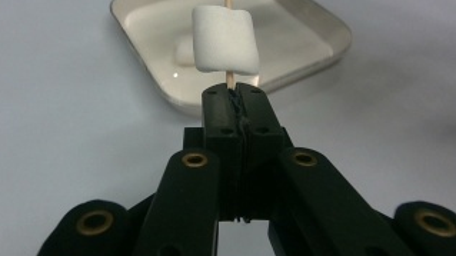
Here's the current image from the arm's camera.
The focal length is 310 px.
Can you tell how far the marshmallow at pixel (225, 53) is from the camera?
Approximately 4.7 inches.

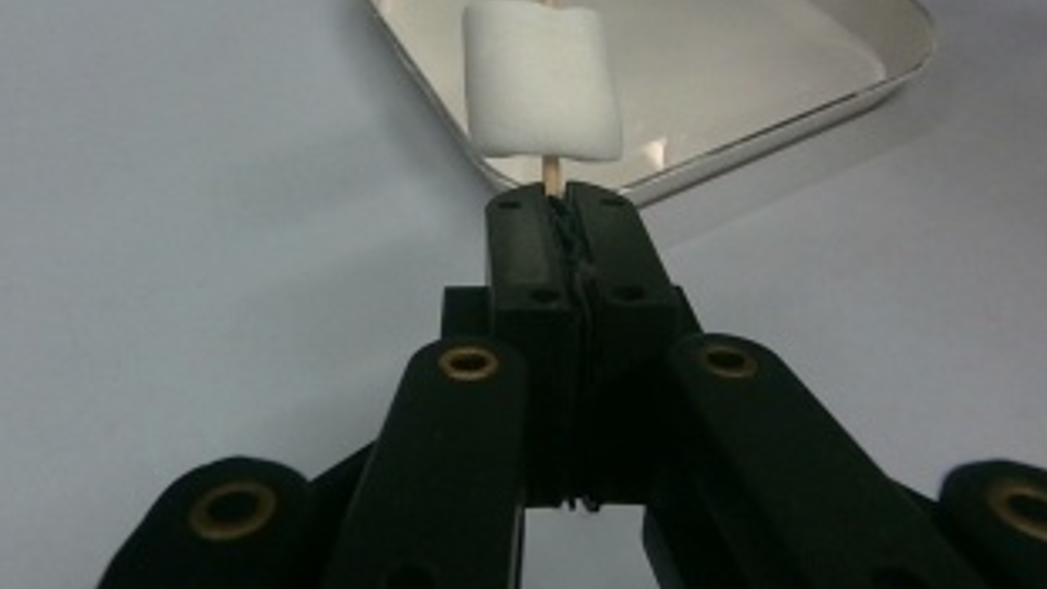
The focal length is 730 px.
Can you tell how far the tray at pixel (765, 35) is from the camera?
Approximately 9.6 inches.

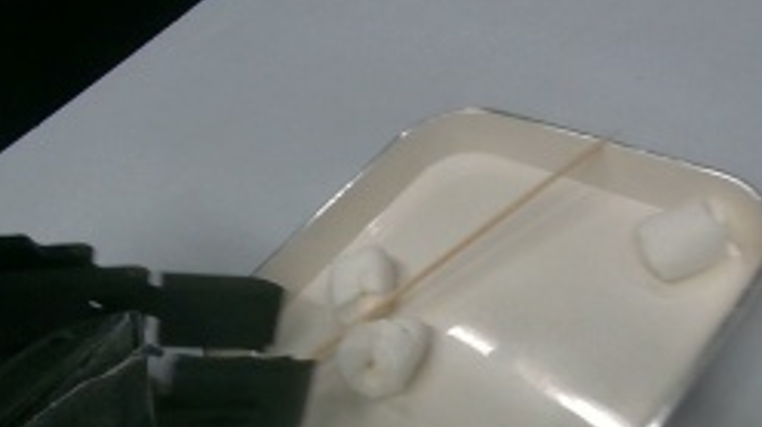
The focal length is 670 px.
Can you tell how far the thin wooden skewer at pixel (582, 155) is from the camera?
Approximately 9.5 inches.

